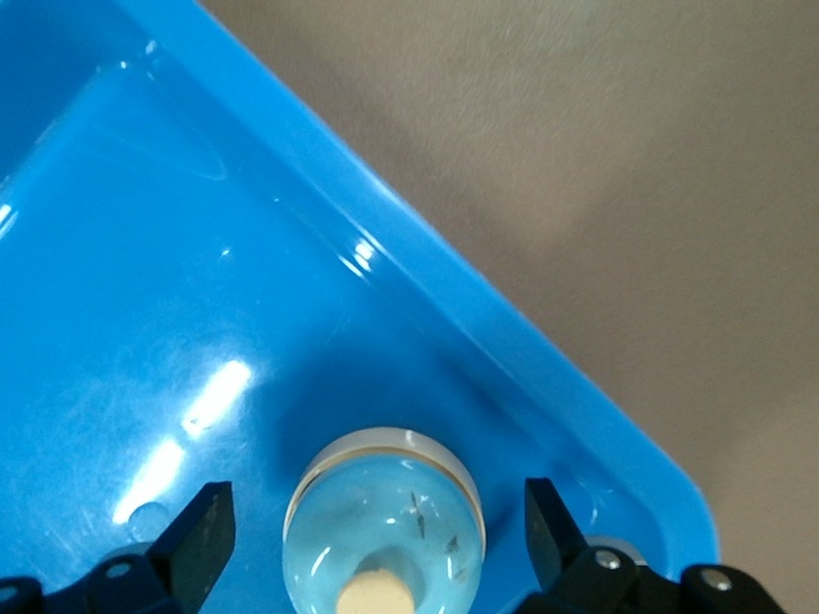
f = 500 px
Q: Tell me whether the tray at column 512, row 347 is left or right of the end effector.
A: Right.
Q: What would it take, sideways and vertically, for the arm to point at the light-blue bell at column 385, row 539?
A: Right: 0.3 cm / down: 0.0 cm.
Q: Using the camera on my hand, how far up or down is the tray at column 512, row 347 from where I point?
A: Up: 5.2 cm.
